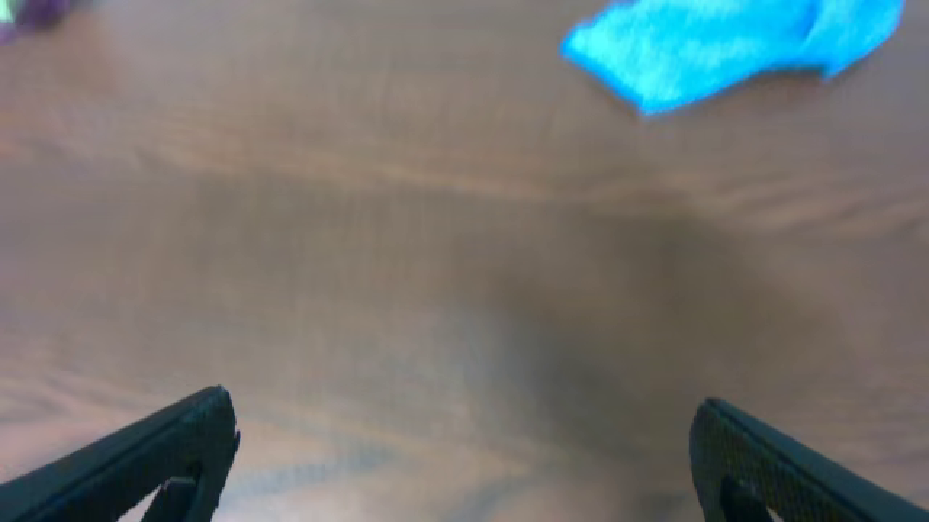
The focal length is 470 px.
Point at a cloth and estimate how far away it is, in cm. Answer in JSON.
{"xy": [669, 50], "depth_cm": 38.5}
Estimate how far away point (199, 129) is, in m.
0.374
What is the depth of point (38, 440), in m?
0.262
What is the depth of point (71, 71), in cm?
40.8
